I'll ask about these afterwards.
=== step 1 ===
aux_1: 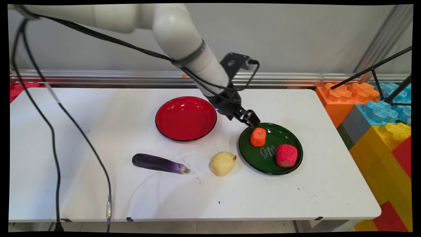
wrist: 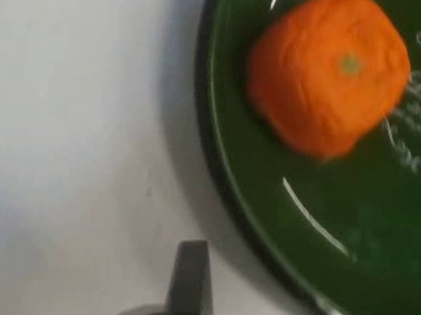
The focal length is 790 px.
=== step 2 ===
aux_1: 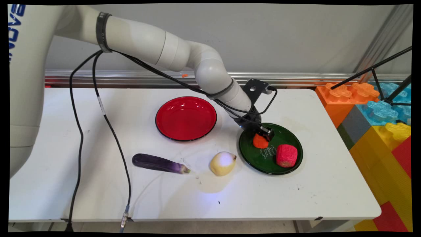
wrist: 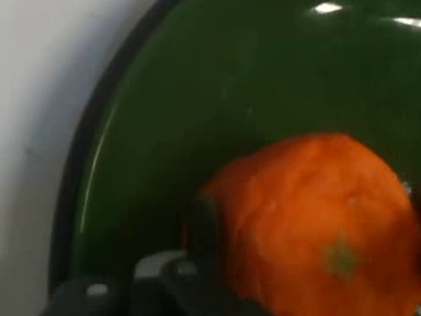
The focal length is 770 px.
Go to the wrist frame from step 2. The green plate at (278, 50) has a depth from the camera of 241mm.
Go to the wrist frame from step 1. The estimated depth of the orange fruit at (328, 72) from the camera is 298mm.
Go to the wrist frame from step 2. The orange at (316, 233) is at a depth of 168mm.
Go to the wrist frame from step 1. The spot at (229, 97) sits 329mm from the camera.
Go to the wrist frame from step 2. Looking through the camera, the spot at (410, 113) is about 255mm away.
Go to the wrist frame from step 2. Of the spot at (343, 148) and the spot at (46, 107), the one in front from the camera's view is the spot at (343, 148).
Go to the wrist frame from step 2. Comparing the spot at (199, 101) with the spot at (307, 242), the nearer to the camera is the spot at (307, 242).
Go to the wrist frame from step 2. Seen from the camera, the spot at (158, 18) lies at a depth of 211mm.
